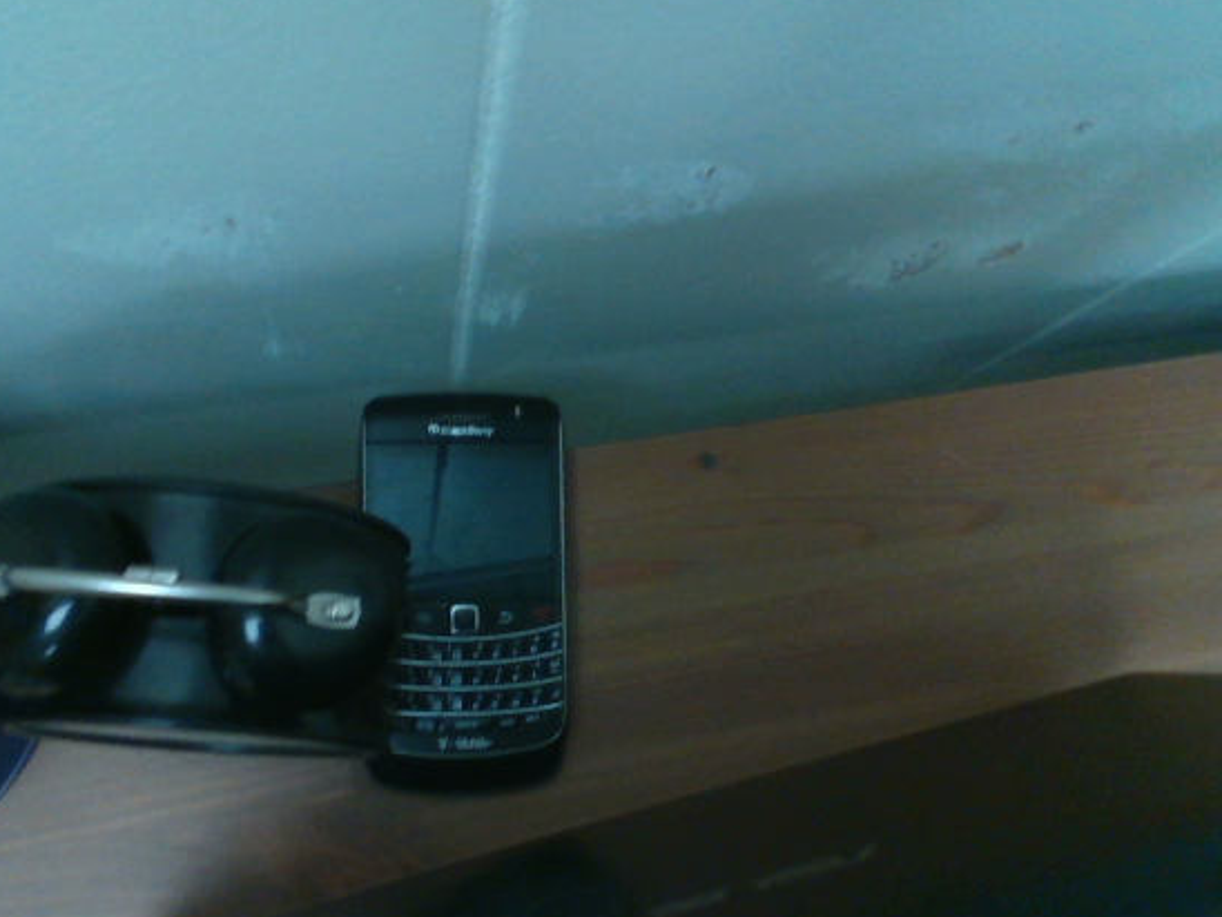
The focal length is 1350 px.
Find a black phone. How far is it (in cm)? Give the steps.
Position in the image: (460, 471)
Edges: (462, 394), (468, 785)
Size in pixels = √((468 − 462)² + (785 − 394)²) = 391 px
Physical size ≈ 11.2 cm
Depth = focal length × physical size / size in pixels = 1350 × 11.2 / 391 = 38.7 cm
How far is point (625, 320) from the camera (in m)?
0.39
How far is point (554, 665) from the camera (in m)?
0.39
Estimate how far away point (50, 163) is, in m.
0.23
